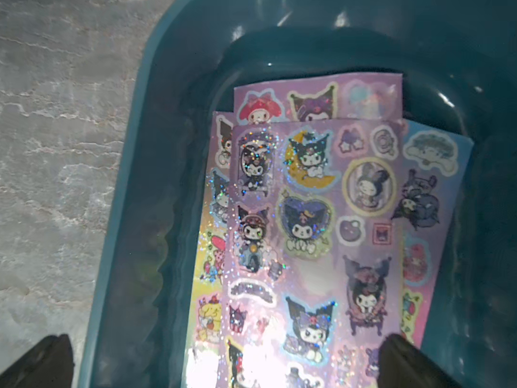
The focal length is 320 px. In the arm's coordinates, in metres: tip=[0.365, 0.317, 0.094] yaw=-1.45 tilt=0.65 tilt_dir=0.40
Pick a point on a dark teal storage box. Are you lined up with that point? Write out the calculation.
Dark teal storage box: at (507, 61)
Spot straight below the gripper: (254, 296)
Gap right in the image ≈ 0.107 m
Gap up in the image ≈ 0.097 m
Image right, in the arm's axes = (cos(yaw), sin(yaw)) = (cos(-1.45), sin(-1.45)) = (0.121, -0.993)
Image up, in the arm's axes = (-sin(yaw), cos(yaw)) = (0.993, 0.121)
Move = gap right × image right + gap up × image up = 0.107 × (0.121, -0.993) + 0.097 × (0.993, 0.121) = (0.109, -0.095) m
New position = tip + move = (0.365, 0.317) + (0.109, -0.095) = (0.474, 0.222) m
Length of the move = √(0.109² + (-0.095)²) = 0.145 m
Lined up (within 0.02 m)? 0.145 ≥ 0.02, so no
